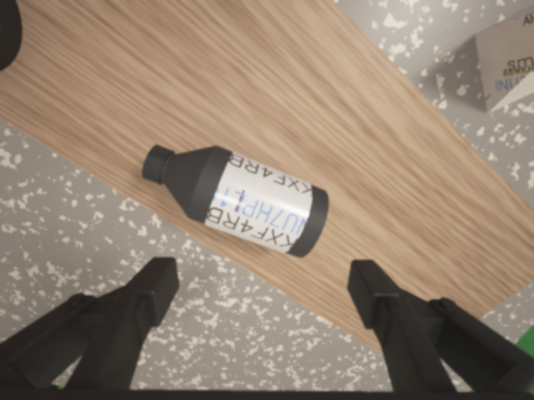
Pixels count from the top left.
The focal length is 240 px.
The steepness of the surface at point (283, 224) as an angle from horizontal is 5 deg.
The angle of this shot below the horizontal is 70 deg.
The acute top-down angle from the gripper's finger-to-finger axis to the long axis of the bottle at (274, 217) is 22 deg.
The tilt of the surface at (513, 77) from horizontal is 90 deg.
